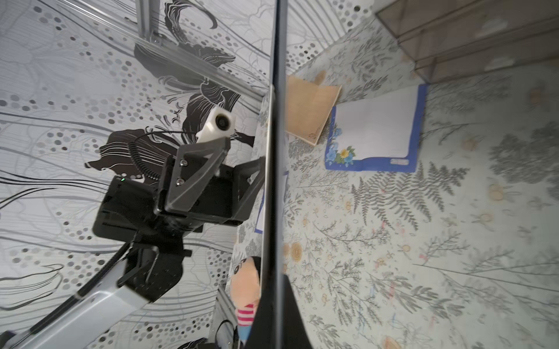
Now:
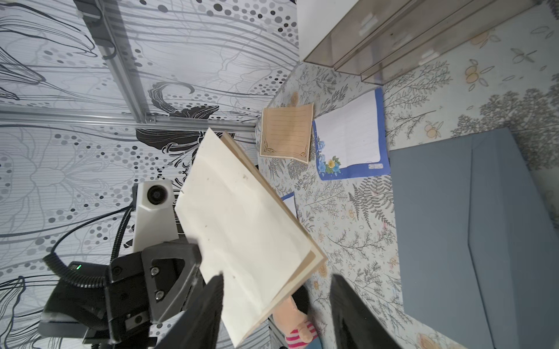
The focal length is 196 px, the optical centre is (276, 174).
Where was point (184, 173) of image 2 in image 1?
[176, 113]
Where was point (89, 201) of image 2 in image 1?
[56, 99]
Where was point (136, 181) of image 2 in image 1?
[120, 100]
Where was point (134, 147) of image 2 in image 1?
[128, 63]
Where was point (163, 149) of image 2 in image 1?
[160, 79]
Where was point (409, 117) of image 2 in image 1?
[447, 124]
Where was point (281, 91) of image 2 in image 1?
[307, 67]
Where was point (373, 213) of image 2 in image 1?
[374, 211]
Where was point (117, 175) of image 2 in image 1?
[98, 85]
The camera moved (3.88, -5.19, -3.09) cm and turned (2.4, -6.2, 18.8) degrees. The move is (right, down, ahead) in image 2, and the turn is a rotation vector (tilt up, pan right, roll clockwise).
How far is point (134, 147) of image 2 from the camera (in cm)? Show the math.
Match in image 1: (128, 63)
Lens distortion: small, but non-square pixels can throw off triangulation
Depth by eye ≈ 70.4 cm
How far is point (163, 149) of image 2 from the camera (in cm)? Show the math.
Match in image 1: (160, 79)
Lens distortion: small, but non-square pixels can throw off triangulation
Depth by eye ≈ 74.2 cm
